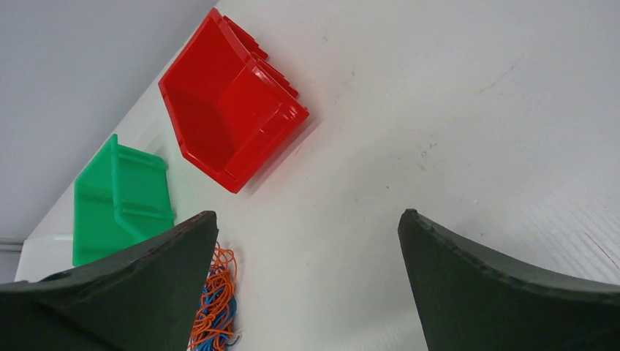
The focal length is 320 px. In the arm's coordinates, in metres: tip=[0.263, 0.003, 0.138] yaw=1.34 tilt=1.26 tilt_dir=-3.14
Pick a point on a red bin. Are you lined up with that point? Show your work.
Red bin: at (235, 110)
Going straight down, the gripper lands at: (401, 238)
Gap right in the picture ≈ -0.209 m
Gap up in the picture ≈ 0.181 m
Picture right, in the arm's axes = (cos(yaw), sin(yaw)) = (cos(1.34), sin(1.34)) = (0.229, 0.973)
Picture up, in the arm's axes = (-sin(yaw), cos(yaw)) = (-0.973, 0.229)
Move = gap right · picture right + gap up · picture up = -0.209 · (0.229, 0.973) + 0.181 · (-0.973, 0.229) = (-0.224, -0.162) m
Target = tip + move = (0.263, 0.003) + (-0.224, -0.162) = (0.039, -0.159) m
Length of the move = √((-0.224)² + (-0.162)²) = 0.276 m
Lined up (within 0.02 m)? 0.276 ≥ 0.02, so no
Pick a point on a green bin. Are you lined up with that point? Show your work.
Green bin: at (123, 210)
Going straight down, the gripper lands at: (401, 238)
Gap right in the picture ≈ -0.313 m
Gap up in the picture ≈ 0.046 m
Picture right, in the arm's axes = (cos(yaw), sin(yaw)) = (cos(1.34), sin(1.34)) = (0.229, 0.973)
Picture up, in the arm's axes = (-sin(yaw), cos(yaw)) = (-0.973, 0.229)
Move = gap right · picture right + gap up · picture up = -0.313 · (0.229, 0.973) + 0.046 · (-0.973, 0.229) = (-0.116, -0.294) m
Target = tip + move = (0.263, 0.003) + (-0.116, -0.294) = (0.147, -0.291) m
Length of the move = √((-0.116)² + (-0.294)²) = 0.316 m
Lined up (within 0.02 m)? 0.316 ≥ 0.02, so no
